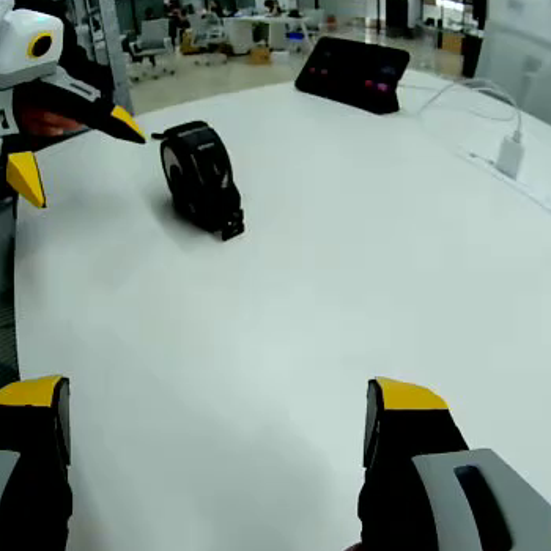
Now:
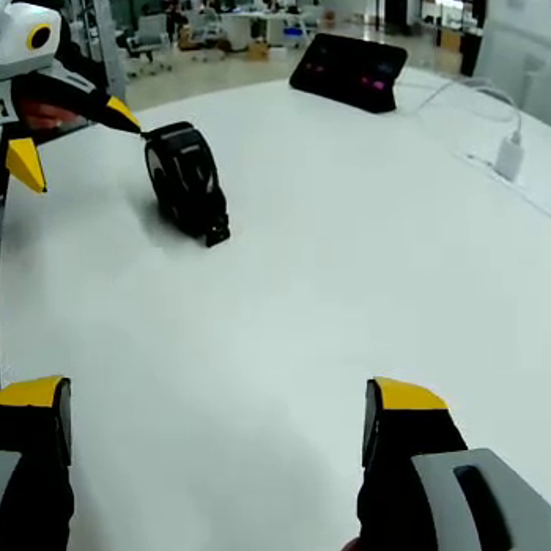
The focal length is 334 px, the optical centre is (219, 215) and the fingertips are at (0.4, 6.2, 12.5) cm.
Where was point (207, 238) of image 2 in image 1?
[222, 233]
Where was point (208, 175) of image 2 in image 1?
[224, 171]
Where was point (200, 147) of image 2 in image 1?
[216, 144]
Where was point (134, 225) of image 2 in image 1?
[148, 223]
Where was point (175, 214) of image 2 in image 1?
[191, 210]
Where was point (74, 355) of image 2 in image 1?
[79, 355]
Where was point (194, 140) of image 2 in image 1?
[209, 138]
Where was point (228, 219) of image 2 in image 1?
[243, 214]
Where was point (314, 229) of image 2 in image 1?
[323, 225]
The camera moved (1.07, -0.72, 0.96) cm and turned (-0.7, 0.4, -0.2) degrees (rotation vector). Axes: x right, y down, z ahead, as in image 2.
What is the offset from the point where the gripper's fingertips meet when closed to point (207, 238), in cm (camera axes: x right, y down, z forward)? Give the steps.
Match in image 1: (222, 233)
Lens distortion: small
Without the rotation = (222, 233) rotated by (0.7, -0.4, 0.2) degrees = (220, 229)
Parallax in x = 220 - 207 = 13 px
Pixels from centre = 220 - 219 = 1 px
Depth = (focal length * move right - pixels from centre * move ahead) / parallax = (334 * 1.07 - 1 * 0.96) / 13 = (357.38 - 0.96) / 13 = 356.42 / 13 = 27.4 cm
Right of the camera = (x - centre x) * depth / focal length = (207 - 219) * 27.4 / 334 = -1.0 cm
Down from the camera = (y - centre y) * depth / focal length = (238 - 215) * 27.4 / 334 = 1.9 cm
From the fingertips = (right, down, depth) - fingertips = (-1.0, 1.9, 27.4) - (0.4, 6.2, 12.5) = (-1.4, -4.3, 14.9) cm
Is that point where the fingertips would close? no
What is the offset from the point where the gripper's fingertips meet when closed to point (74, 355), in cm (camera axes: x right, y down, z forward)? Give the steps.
Match in image 1: (79, 355)
Lens distortion: too large to triangulate
Depth by eye ≈ 20.3 cm
Right of the camera ≈ -10.1 cm
Down from the camera ≈ 9.7 cm
From the fingertips = (right, down, depth) - fingertips = (-10.1, 9.7, 20.3) - (0.4, 6.2, 12.5) = (-10.5, 3.5, 7.8) cm
Is that point where the fingertips would close? no
